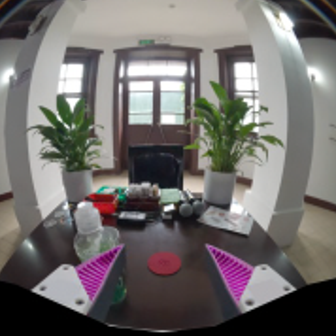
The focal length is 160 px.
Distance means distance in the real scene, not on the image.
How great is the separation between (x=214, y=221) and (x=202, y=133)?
115.99 inches

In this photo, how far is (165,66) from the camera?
3249mm

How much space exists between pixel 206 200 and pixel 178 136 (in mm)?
3051

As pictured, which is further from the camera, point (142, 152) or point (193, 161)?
point (193, 161)

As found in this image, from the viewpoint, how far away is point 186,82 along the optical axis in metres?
3.341

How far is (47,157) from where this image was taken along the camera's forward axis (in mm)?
576

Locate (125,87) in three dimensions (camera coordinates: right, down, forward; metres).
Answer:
(-0.933, -1.825, 3.314)

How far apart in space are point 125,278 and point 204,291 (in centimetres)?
19.5

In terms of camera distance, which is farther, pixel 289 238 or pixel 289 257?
pixel 289 238

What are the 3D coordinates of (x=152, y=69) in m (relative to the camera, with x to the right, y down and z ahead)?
(-0.344, -2.273, 3.252)

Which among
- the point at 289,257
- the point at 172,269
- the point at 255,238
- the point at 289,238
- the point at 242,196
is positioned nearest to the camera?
the point at 172,269

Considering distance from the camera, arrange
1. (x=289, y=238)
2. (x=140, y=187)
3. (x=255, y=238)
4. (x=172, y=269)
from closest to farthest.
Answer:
(x=172, y=269) < (x=255, y=238) < (x=140, y=187) < (x=289, y=238)

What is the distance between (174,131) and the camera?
3.661 meters

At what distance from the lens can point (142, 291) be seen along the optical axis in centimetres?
29.2

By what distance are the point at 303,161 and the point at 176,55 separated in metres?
3.345

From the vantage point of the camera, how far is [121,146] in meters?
3.677

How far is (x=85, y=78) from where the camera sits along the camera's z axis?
9.845ft

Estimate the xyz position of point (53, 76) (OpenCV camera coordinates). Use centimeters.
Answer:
(-112.1, -95.8, 113.6)

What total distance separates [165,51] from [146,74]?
0.701m

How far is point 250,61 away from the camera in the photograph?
8.092 ft

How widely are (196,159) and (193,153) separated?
0.147 meters

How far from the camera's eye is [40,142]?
3.709 feet

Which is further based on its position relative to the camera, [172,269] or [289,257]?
[289,257]
